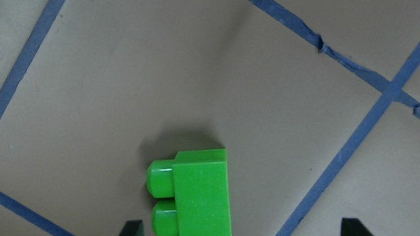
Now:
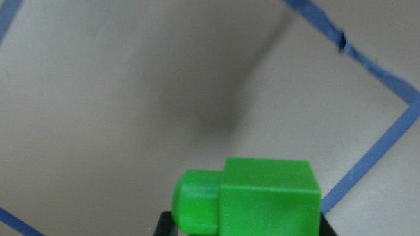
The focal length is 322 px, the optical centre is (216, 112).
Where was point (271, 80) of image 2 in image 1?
[263, 80]
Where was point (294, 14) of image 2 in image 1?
[278, 23]
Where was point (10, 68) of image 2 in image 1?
[39, 83]
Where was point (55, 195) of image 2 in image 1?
[79, 195]
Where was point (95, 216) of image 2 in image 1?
[116, 213]
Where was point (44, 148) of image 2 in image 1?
[69, 152]
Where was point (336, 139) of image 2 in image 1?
[323, 126]
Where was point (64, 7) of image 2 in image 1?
[86, 29]
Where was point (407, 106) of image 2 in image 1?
[381, 93]
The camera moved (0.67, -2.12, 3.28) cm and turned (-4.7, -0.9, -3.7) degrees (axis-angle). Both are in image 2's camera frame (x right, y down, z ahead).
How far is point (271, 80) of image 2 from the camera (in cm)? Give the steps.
Match in image 1: (263, 80)
Lens distortion: small
With the camera's turn undone = (263, 80) rotated by (4.7, 0.9, 3.7) degrees = (272, 56)
Disparity in y = 56 - 80 = -24 px
Pixels from centre = 56 - 112 = -56 px
Depth = (focal length * move down - pixels from centre * move ahead) / disparity = (322 * (-2.12) - (-56) * 3.28) / (-24) = (-682.64 - (-183.68)) / (-24) = -498.96 / (-24) = 20.8 cm
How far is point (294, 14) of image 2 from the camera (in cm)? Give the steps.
Match in image 1: (278, 23)
Lens distortion: small
With the camera's turn undone = (278, 23) rotated by (4.7, 0.9, 3.7) degrees = (292, -2)
Disparity in y = -2 - 14 = -16 px
Pixels from centre = -2 - 112 = -114 px
Depth = (focal length * move down - pixels from centre * move ahead) / disparity = (322 * (-2.12) - (-114) * 3.28) / (-16) = (-682.64 - (-373.92)) / (-16) = -308.72 / (-16) = 19.3 cm
